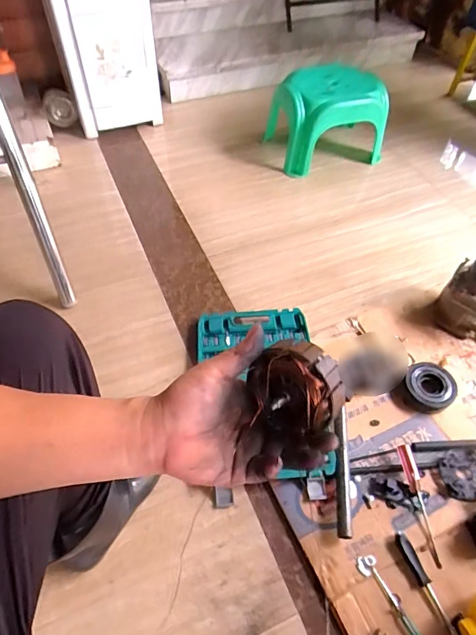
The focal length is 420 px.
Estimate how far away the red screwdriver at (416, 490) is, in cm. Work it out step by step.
Edges: (400, 444), (441, 567)
Actual size across the view ≈ 22.9 cm
Size in pixels = √((441 − 400)² + (567 − 444)²) = 130 px
Depth = focal length × actual size ÷ size in pixels = 420 × 22.9 ÷ 130 = 74.0 cm
